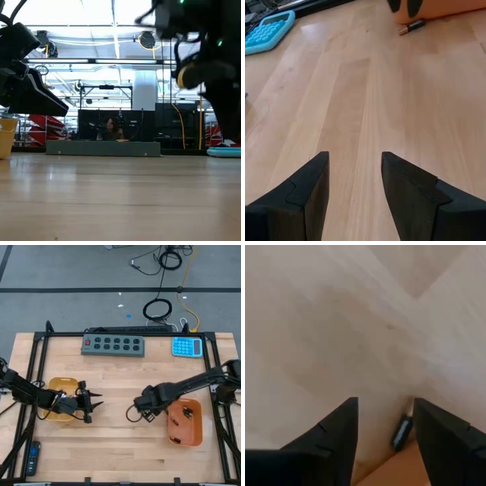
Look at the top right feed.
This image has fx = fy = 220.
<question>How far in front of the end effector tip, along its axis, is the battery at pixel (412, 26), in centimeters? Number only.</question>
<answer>27.1</answer>
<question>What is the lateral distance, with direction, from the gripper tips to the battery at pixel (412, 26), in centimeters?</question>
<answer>right: 10.1</answer>
